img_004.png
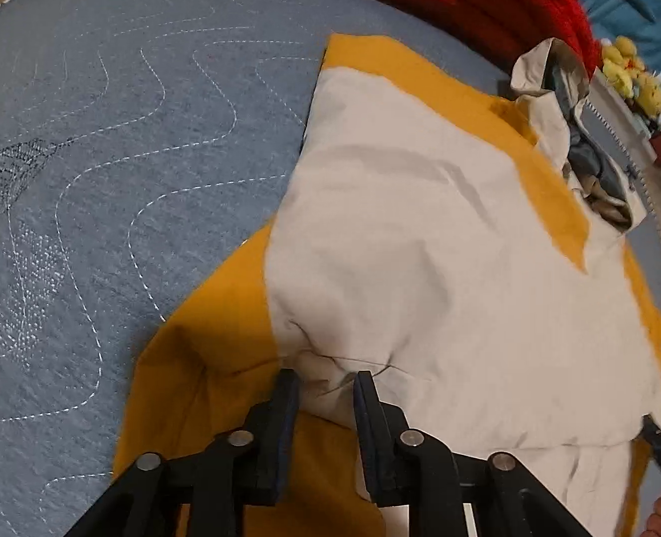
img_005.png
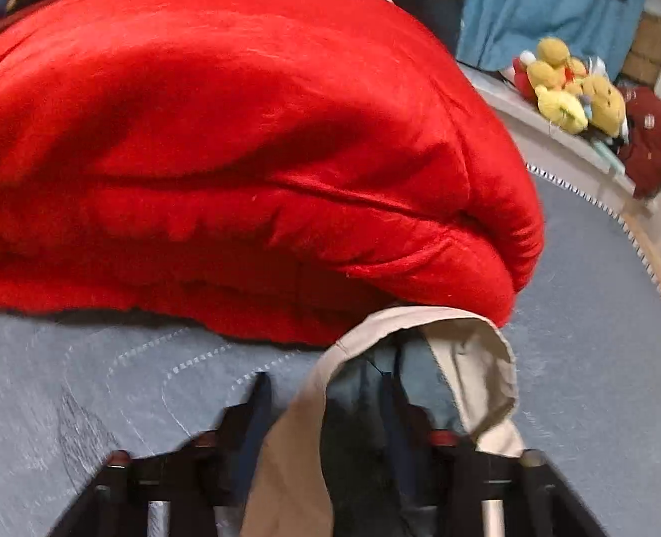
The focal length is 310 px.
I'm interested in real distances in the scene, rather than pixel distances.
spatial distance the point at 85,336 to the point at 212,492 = 221 millimetres
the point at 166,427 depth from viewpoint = 168 millimetres
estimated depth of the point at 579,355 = 273 millimetres
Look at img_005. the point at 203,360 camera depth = 208 millimetres
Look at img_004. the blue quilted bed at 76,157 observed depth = 127 millimetres
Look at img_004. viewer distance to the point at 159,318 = 122 millimetres
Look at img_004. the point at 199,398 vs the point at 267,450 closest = the point at 267,450
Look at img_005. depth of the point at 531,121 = 604 millimetres
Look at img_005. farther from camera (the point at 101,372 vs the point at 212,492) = the point at 101,372
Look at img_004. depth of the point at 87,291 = 112 millimetres
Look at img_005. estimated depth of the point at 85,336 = 194 millimetres
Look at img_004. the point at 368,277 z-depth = 125 millimetres
